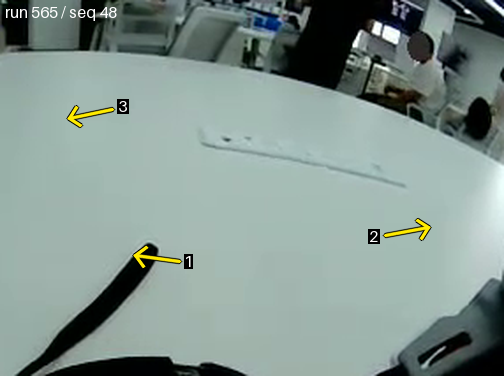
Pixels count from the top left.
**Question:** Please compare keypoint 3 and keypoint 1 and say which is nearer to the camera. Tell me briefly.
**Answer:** Of keypoint 3 and keypoint 1, nearest the camera position is keypoint 1.

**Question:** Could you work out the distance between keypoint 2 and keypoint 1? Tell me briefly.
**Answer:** From keypoint 2 to keypoint 1 it is 35 cm.

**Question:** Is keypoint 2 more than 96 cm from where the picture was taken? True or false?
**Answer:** false

